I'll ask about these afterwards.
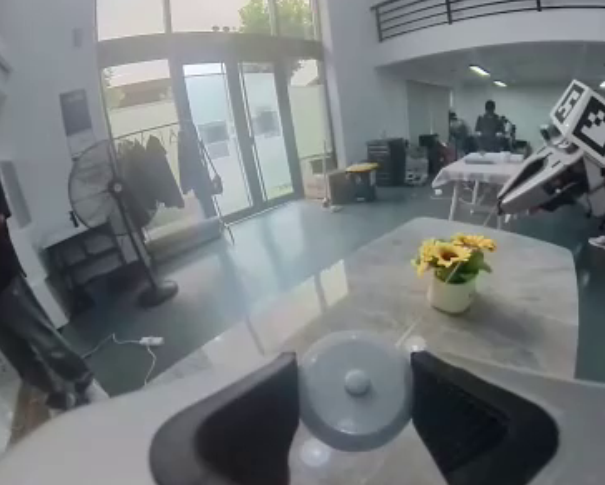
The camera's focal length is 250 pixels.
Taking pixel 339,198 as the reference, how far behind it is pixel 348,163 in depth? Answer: 0.75 meters
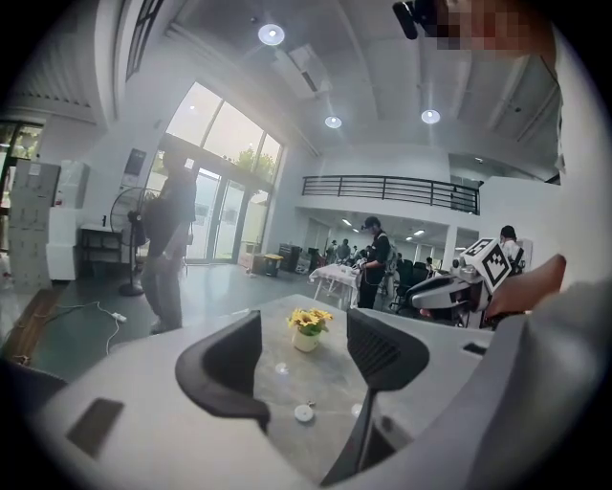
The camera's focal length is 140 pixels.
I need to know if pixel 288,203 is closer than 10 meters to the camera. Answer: Yes
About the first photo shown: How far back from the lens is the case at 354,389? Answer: 0.08 meters
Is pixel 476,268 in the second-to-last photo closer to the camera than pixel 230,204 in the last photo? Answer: Yes
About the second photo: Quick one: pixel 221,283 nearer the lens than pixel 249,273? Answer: Yes
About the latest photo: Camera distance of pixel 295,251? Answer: 5.01 meters
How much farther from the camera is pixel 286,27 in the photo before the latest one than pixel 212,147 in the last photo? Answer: 0.66 meters
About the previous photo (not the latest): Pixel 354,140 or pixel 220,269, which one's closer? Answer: Pixel 220,269
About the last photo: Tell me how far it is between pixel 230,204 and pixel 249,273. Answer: 1.97 meters
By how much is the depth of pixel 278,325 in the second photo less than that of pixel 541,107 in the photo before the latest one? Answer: 3.60 meters
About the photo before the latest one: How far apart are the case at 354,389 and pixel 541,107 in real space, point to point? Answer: 8.36 meters
